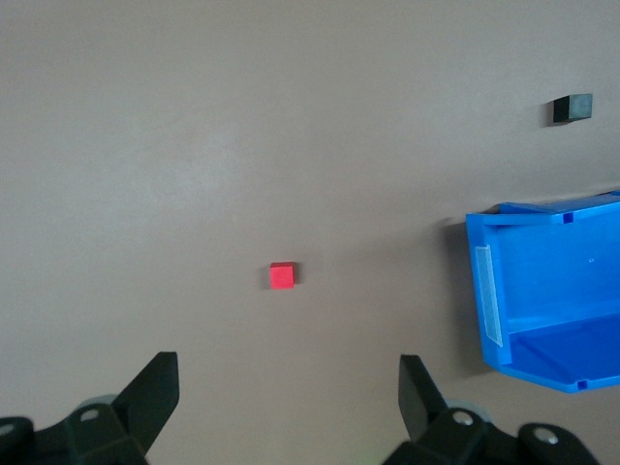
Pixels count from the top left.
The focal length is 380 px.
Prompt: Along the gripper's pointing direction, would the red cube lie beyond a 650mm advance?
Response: no

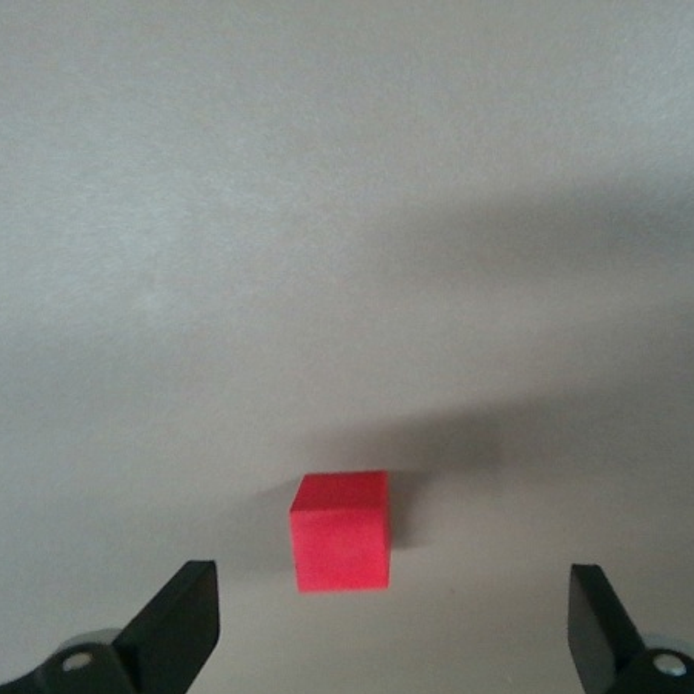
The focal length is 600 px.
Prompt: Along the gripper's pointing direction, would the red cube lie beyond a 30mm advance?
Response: yes

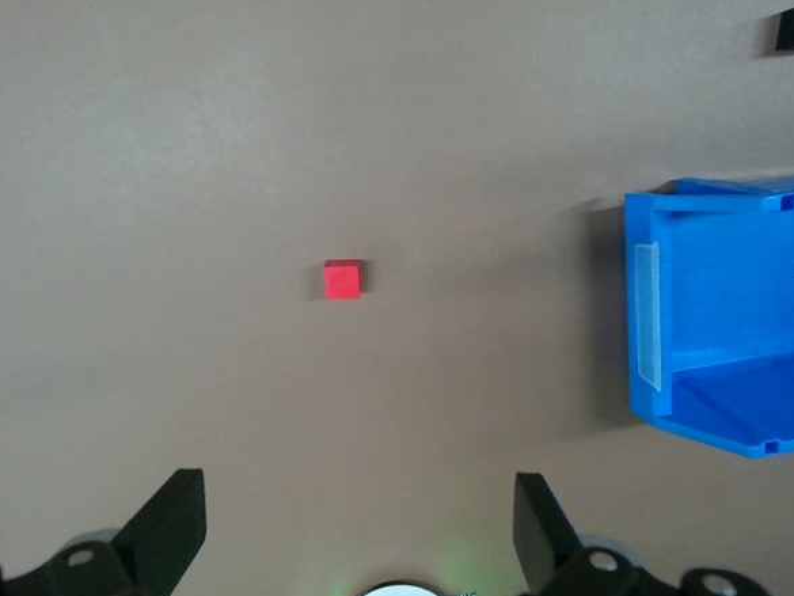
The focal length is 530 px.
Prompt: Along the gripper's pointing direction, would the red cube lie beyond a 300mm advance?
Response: yes

